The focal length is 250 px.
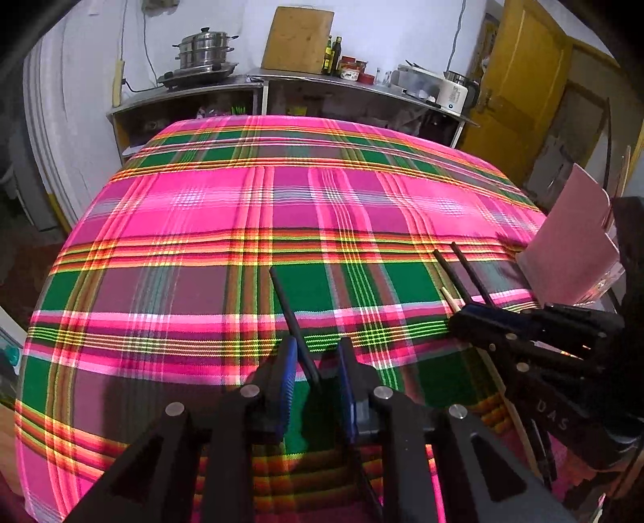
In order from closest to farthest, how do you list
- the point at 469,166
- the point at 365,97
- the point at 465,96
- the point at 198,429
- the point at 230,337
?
1. the point at 198,429
2. the point at 230,337
3. the point at 469,166
4. the point at 465,96
5. the point at 365,97

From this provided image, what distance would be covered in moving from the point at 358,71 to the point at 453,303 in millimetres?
1428

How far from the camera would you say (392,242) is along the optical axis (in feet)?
0.626

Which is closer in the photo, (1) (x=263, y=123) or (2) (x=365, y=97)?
(1) (x=263, y=123)

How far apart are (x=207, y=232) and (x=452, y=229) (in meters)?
0.223

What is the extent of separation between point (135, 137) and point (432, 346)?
144.0 centimetres

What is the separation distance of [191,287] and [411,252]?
16.3 cm

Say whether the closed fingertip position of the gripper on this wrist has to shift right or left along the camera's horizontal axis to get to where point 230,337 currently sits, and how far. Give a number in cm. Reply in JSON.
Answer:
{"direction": "left", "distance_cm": 4.7}

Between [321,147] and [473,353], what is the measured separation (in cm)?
29.0

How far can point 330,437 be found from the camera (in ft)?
0.334

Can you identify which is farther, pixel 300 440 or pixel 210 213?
pixel 210 213

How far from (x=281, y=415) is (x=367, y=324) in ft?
0.271

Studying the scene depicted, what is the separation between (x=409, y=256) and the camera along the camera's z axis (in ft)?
0.606

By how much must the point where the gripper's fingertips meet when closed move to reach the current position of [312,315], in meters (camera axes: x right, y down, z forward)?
(-0.003, -0.015, 0.010)

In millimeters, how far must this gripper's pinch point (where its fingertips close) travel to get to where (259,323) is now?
35

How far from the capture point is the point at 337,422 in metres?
0.107

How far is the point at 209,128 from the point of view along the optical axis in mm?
315

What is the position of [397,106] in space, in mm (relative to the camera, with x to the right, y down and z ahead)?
(477, -1059, 1165)

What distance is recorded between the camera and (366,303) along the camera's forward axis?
0.151 m

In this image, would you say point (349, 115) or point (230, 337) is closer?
point (230, 337)

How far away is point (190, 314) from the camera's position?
0.127m

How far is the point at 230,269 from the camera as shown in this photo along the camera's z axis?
0.494ft

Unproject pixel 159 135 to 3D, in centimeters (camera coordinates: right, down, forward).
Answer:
(-26.7, -24.5, 29.6)

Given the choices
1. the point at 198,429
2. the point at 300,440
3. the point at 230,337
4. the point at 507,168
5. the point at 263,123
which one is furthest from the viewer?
the point at 507,168

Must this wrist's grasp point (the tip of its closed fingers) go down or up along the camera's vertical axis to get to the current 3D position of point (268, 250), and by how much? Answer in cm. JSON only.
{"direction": "up", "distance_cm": 5.6}

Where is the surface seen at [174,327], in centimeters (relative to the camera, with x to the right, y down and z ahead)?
(-8.1, 2.6, 12.0)

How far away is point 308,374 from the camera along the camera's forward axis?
0.394ft
